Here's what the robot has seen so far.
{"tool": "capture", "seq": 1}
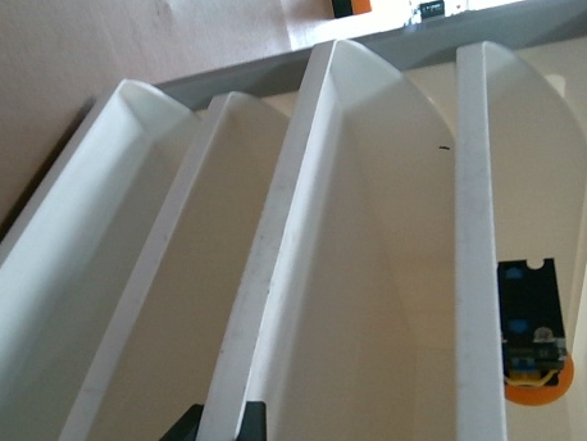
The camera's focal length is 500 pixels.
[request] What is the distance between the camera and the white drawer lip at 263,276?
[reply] approximately 171 mm
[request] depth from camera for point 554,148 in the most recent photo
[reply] approximately 270 mm
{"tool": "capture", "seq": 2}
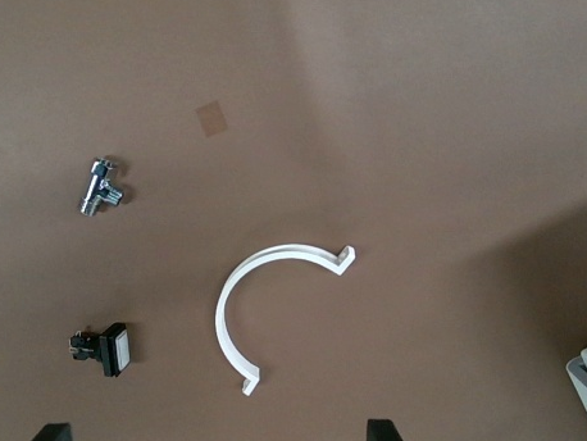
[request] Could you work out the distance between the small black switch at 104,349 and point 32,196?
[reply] approximately 177 mm
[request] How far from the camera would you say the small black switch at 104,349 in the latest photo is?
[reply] approximately 509 mm
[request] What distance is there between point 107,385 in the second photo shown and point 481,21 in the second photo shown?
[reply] approximately 543 mm
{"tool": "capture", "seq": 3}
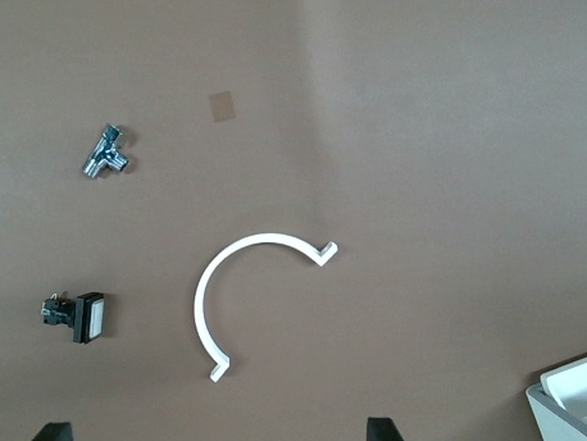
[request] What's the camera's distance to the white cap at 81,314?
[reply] approximately 503 mm
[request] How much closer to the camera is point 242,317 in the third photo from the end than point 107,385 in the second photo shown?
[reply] 389 mm
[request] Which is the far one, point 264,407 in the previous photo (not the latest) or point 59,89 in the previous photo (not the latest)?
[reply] point 264,407 in the previous photo (not the latest)
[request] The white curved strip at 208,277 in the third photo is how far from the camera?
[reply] approximately 533 mm
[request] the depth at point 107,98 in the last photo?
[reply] approximately 522 mm
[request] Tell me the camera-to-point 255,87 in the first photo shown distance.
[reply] approximately 289 mm
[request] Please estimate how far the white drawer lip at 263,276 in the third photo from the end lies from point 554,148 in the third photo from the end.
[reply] approximately 185 mm
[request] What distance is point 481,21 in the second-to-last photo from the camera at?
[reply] approximately 476 mm
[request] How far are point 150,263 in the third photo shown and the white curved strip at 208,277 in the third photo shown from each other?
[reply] approximately 66 mm
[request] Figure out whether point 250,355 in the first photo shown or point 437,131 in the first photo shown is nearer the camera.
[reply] point 250,355 in the first photo shown
